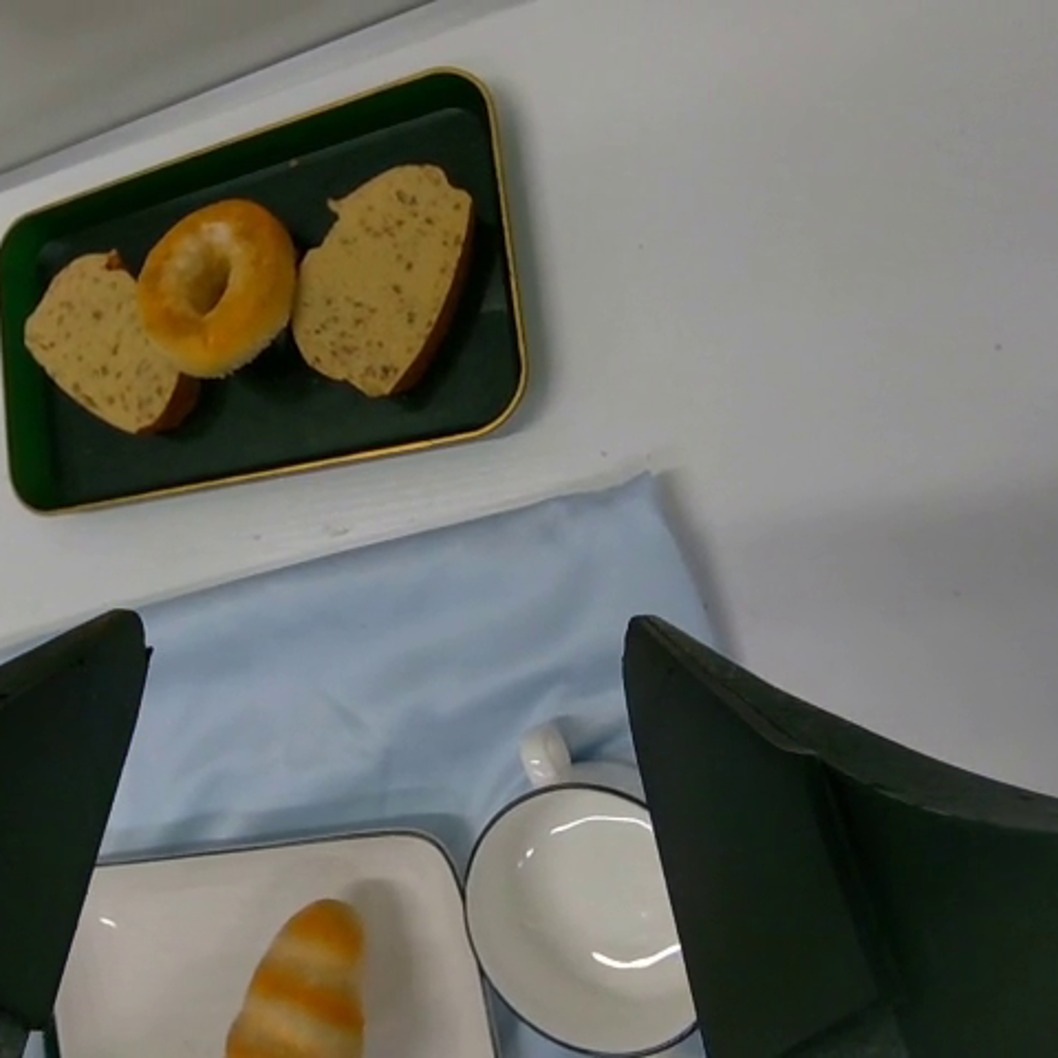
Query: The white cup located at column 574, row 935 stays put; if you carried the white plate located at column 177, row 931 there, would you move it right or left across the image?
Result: Right
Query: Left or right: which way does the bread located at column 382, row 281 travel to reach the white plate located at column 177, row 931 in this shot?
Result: Left
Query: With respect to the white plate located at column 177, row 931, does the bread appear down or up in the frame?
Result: Up
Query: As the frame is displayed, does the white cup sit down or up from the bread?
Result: Down
